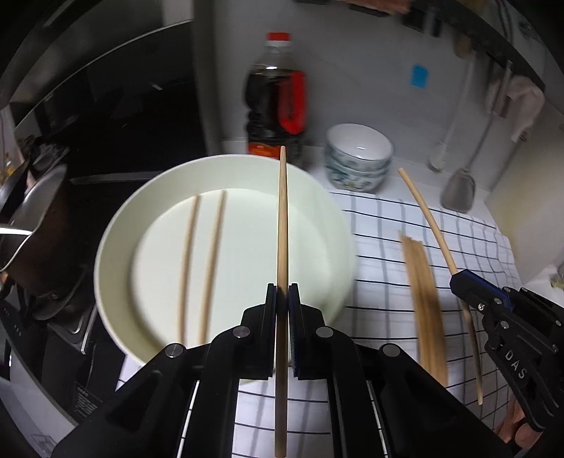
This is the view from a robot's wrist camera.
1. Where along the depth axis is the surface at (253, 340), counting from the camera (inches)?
3.0 inches.
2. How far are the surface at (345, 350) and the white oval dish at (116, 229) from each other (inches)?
11.0 inches.
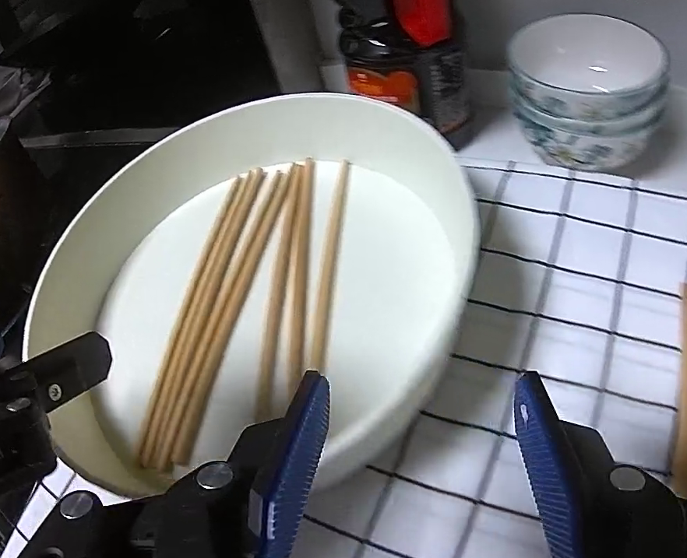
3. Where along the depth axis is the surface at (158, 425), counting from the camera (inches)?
10.2 inches.
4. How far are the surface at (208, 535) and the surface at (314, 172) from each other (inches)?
12.6 inches.
